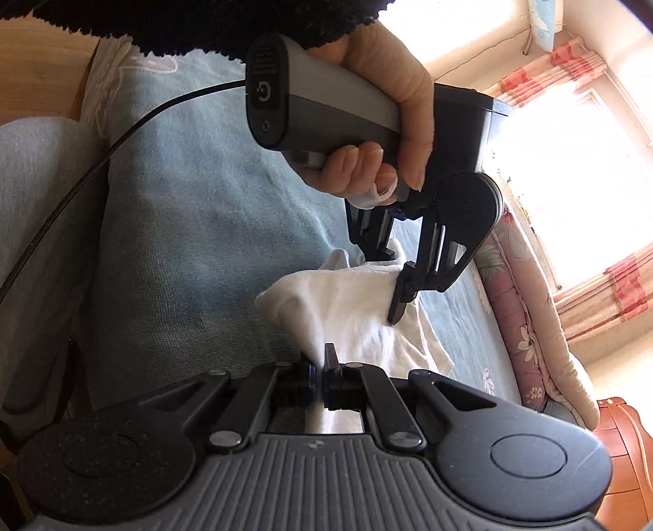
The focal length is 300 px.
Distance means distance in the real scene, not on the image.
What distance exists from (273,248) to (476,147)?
15.1 centimetres

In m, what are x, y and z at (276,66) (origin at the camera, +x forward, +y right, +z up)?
(0.085, -0.014, 0.073)

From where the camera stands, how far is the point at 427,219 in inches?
7.71

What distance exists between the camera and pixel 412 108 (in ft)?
0.409

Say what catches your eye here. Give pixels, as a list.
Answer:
- black sleeve (203,20)
- bright window (571,163)
- black cable (129,137)

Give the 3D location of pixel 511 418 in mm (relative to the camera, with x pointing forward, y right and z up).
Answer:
(58, 48, -34)

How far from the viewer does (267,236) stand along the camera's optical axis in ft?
0.705

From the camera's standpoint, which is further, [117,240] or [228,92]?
[228,92]

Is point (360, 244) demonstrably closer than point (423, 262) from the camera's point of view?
No

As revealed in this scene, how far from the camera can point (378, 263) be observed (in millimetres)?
246

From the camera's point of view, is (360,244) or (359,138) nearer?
(359,138)

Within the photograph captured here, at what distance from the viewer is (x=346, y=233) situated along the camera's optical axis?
301mm

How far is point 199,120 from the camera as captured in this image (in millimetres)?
210

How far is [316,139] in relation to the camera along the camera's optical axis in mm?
109

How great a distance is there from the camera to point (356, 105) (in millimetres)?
109

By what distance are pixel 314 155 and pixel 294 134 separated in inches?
0.72

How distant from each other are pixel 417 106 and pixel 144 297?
16.6 centimetres

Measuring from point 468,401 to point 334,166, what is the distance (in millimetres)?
103
